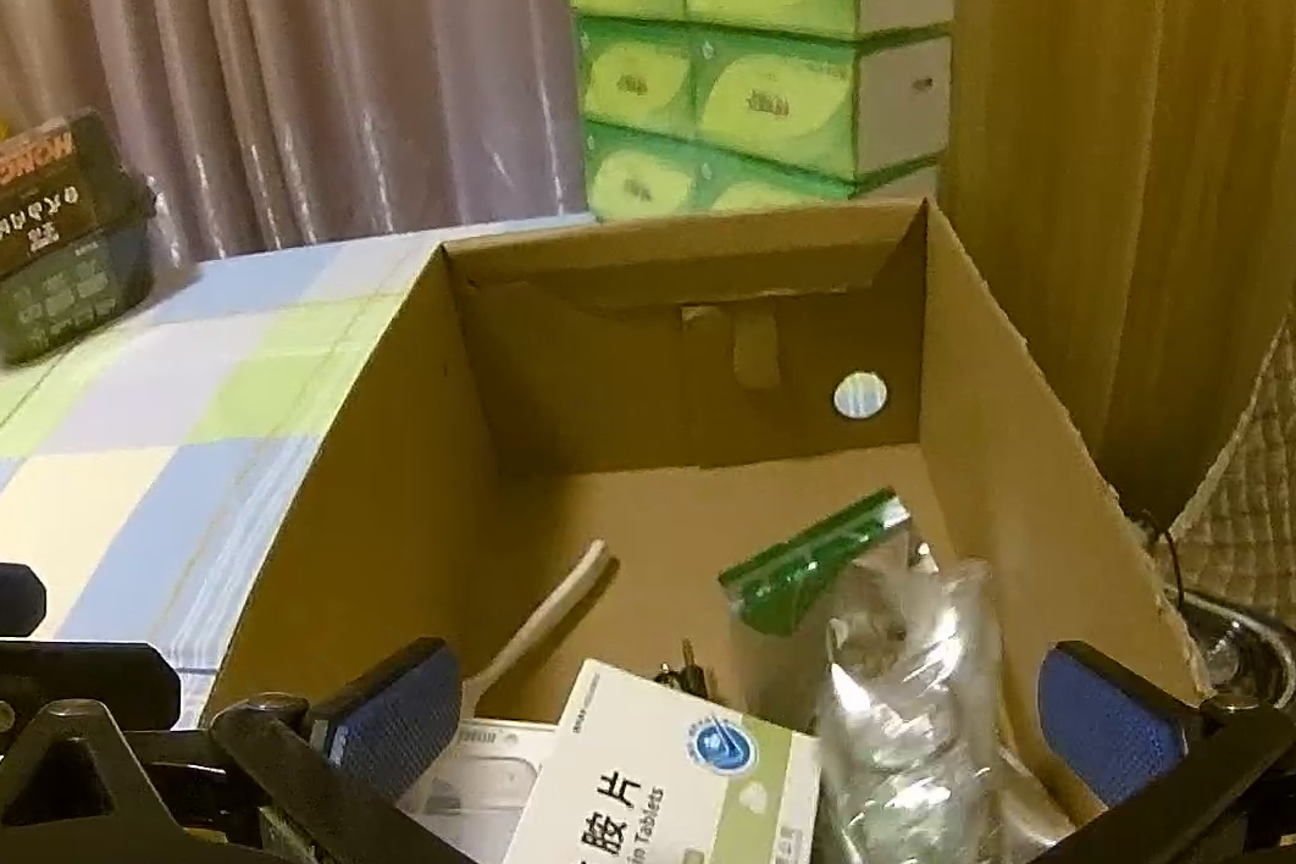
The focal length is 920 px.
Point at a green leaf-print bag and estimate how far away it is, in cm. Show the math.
Location: (815, 564)
Opposite edges: (742, 686), (851, 505)
Span in the image = sqrt((851 - 742)^2 + (686 - 505)^2) = 211 px
Actual span ≈ 7.9 cm
Distance = focal length * actual span / span in the image = 920 * 7.9 / 211 = 34.4 cm
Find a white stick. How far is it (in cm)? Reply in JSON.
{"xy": [559, 613], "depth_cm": 35.7}
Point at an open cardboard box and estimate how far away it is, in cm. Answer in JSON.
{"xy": [1011, 393], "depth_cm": 28.3}
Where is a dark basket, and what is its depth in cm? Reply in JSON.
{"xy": [46, 247], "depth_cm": 55.8}
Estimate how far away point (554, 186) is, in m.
1.55
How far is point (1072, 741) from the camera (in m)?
0.12
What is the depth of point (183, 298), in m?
0.66
